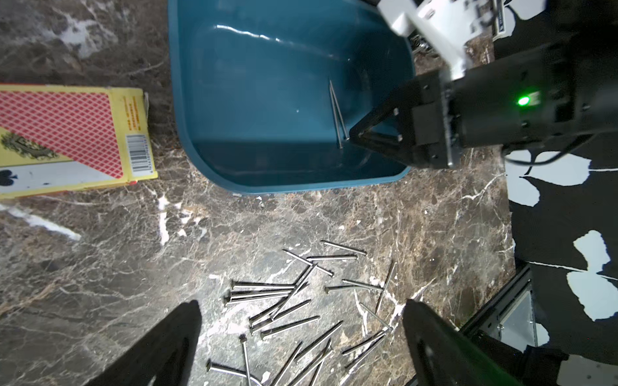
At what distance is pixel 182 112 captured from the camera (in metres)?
0.135

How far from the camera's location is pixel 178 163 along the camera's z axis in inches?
7.53

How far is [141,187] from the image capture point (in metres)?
0.178

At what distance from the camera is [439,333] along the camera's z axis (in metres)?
0.075

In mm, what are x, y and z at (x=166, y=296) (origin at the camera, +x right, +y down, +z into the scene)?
(-123, 83, 189)

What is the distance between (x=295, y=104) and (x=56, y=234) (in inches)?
8.86

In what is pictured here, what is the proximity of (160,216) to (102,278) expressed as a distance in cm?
5.6

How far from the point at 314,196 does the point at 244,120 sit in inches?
4.35

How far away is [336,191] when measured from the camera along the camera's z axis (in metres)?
0.281

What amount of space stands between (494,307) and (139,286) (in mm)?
634

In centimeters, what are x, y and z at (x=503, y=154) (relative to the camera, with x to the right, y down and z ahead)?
(45.2, -8.6, 52.5)

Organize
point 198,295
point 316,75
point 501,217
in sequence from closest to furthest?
point 198,295, point 316,75, point 501,217

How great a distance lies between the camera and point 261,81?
22.5cm

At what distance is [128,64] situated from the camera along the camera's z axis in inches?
6.77

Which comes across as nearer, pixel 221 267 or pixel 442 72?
pixel 442 72

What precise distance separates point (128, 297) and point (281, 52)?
257 mm

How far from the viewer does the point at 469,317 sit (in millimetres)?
446

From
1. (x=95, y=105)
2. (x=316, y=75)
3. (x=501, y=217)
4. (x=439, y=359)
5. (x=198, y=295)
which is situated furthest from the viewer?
(x=501, y=217)

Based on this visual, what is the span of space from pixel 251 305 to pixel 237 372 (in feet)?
0.193

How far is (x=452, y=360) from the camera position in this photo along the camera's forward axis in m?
0.069

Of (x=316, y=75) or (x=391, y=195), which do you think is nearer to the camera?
(x=316, y=75)

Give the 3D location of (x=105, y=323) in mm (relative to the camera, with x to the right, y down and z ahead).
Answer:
(-157, 94, 168)

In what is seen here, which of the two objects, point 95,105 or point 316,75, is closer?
point 95,105
